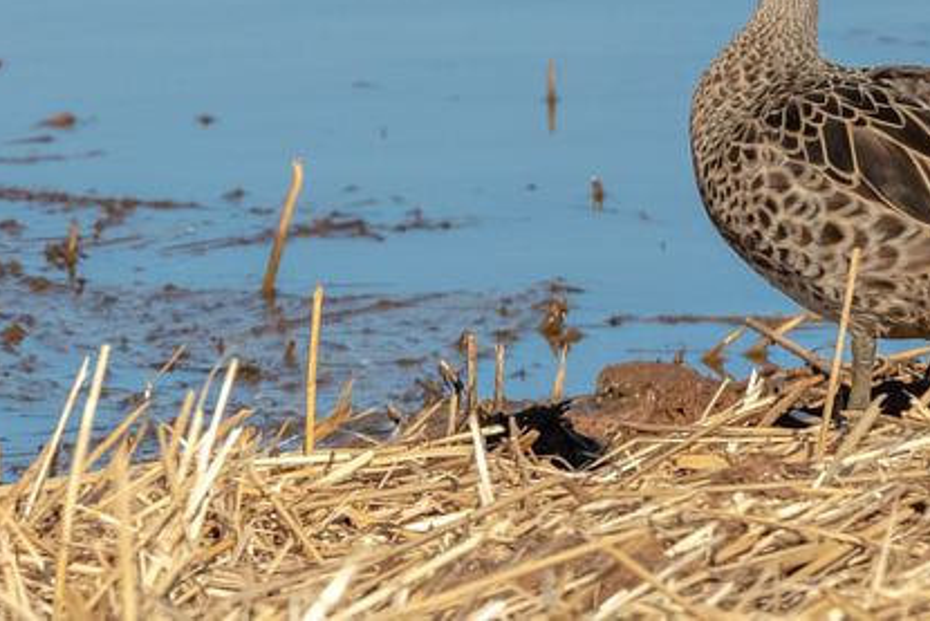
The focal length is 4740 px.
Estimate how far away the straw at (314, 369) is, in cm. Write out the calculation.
Edge pixels: (317, 284), (308, 454)
Actual span ~ 32.5 cm
Apparent span = sqrt((317 - 308)**2 + (454 - 284)**2) = 170 px
Distance = focal length * actual span / apparent span = 4740 * 32.5 / 170 = 906.2 cm
